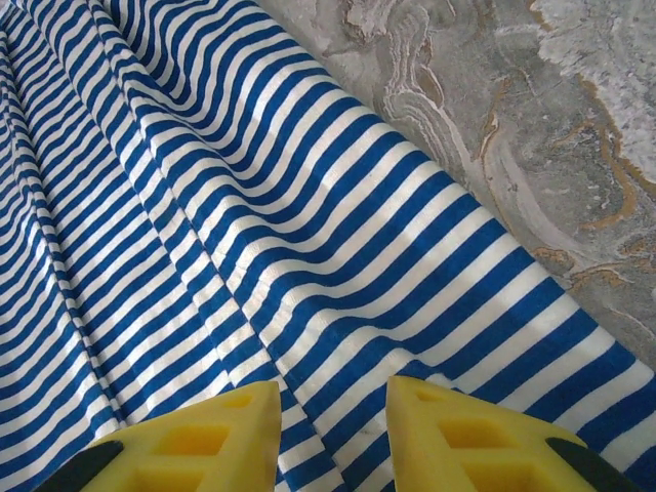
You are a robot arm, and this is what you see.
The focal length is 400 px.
What distance is pixel (419,67) from the camera at? Give it in cm. Digits only.
Answer:
12.9
Check which of pixel (214,93) and pixel (343,303) is farther from the camera.
Answer:
pixel (214,93)
Let me know the depth of pixel (313,336). Give it in cm. Digits only.
Answer:
10.9
